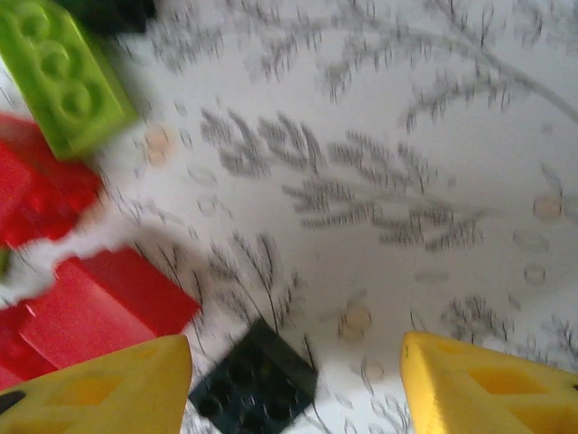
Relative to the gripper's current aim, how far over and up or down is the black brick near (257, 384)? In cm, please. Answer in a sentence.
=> Pointing the fingers straight at the black brick near (257, 384) calls for a shift of 1.2 cm left and 2.6 cm down.
